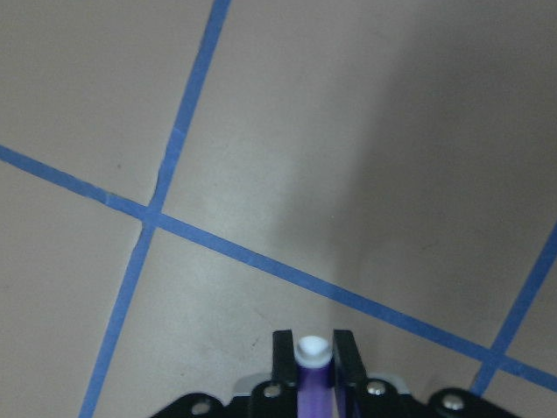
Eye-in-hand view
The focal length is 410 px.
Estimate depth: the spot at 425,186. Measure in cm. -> 24.8 cm, roughly.
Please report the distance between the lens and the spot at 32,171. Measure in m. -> 0.272 m from the camera.
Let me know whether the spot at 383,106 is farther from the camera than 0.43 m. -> No
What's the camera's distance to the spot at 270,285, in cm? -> I'd say 26.8 cm.
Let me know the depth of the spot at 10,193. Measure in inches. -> Maybe 10.9 in.
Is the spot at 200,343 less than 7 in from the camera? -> No
